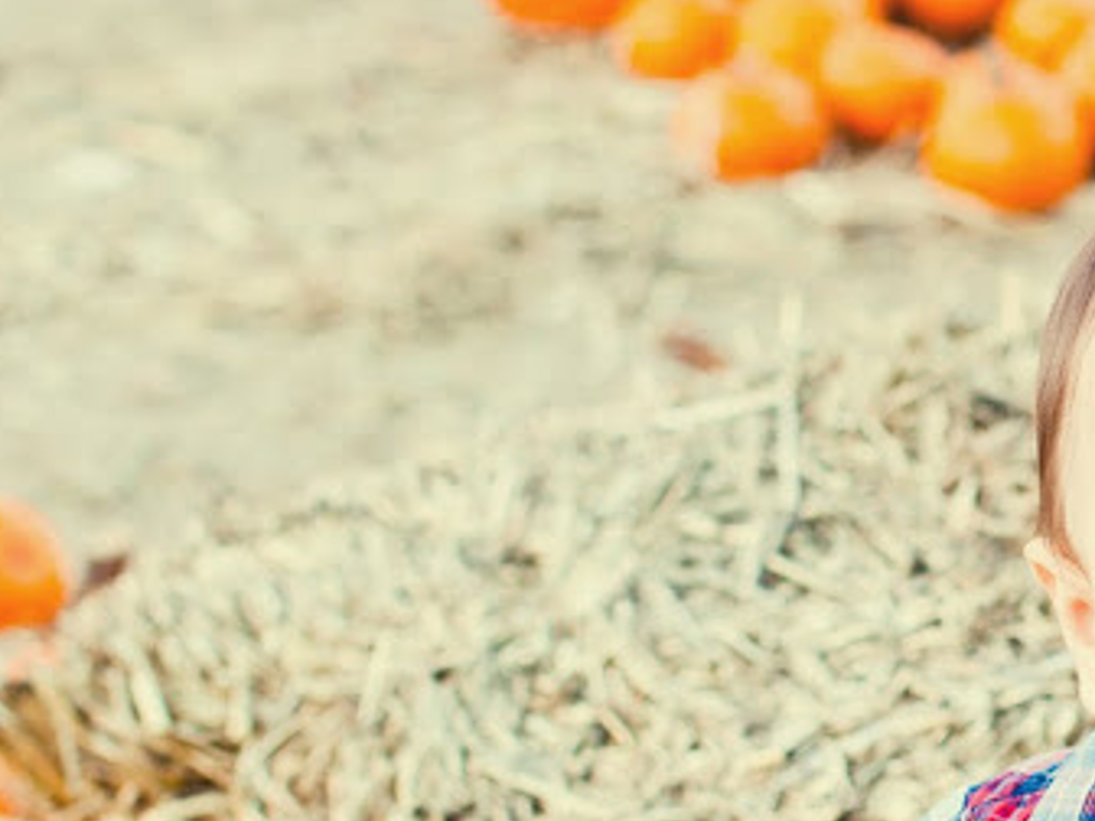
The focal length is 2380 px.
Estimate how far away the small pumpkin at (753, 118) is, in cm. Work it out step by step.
Opposite edges: (675, 119), (830, 119)
Physical span: about 29.1 cm
Span in the image = 830 - 675 = 155 px
Distance = focal length * physical span / span in the image = 2380 * 29.1 / 155 = 446.8 cm
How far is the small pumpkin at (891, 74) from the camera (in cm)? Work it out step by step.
Opposite edges: (817, 68), (950, 67)
Physical span: about 25.3 cm
Span in the image = sqrt((950 - 817)^2 + (68 - 67)^2) = 133 px
Distance = focal length * physical span / span in the image = 2380 * 25.3 / 133 = 452.7 cm
